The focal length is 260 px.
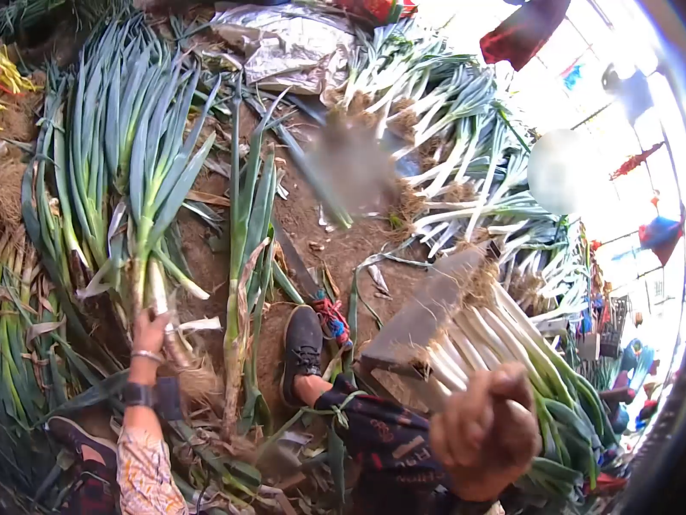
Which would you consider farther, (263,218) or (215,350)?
(263,218)

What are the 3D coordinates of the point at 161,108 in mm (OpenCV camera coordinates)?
(-495, -420, 518)

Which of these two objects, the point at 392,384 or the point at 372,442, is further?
the point at 392,384

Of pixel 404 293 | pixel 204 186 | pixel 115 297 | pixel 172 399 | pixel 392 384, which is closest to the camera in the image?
pixel 172 399

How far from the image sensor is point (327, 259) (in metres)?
0.688

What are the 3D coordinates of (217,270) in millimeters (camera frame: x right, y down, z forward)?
(-296, 32, 577)

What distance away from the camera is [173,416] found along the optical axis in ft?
0.910

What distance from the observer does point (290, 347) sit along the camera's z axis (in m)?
0.552

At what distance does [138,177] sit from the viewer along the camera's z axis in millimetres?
436

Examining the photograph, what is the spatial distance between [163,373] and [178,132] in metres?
0.578

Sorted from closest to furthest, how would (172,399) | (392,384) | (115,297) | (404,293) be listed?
1. (172,399)
2. (115,297)
3. (392,384)
4. (404,293)

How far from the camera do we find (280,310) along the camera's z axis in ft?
2.008

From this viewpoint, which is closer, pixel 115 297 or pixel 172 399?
pixel 172 399

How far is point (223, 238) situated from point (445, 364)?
1.788 ft

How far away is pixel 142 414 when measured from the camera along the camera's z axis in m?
0.238

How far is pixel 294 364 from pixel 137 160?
0.597m

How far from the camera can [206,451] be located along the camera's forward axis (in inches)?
16.46

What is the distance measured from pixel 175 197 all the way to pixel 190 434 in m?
0.538

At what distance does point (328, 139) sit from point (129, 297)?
0.713 m

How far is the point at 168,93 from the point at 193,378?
2.556 ft

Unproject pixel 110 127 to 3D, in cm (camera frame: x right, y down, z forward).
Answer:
(-60.0, -34.6, 42.4)

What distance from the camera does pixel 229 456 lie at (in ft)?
1.455

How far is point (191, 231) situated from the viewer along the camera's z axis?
576 millimetres
